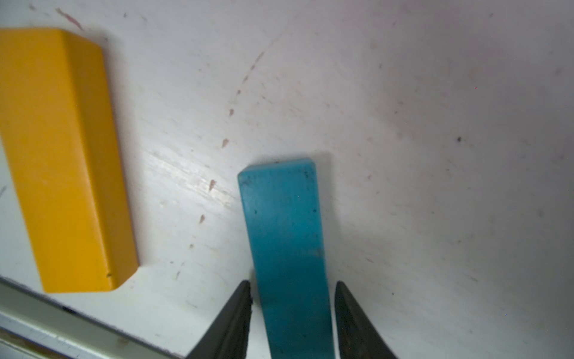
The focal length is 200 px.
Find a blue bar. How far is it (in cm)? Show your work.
Pixel: (285, 232)
Endpoints: (254, 265), (324, 258)
Size in pixels = sqrt((324 - 254)**2 + (265 - 258)**2) = 70 px
Physical size ~ 2.8 cm
Distance = focal length * physical size / size in pixels = 200 * 2.8 / 70 = 8.0 cm
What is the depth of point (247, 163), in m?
0.09
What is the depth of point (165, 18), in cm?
7.4
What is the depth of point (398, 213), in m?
0.09
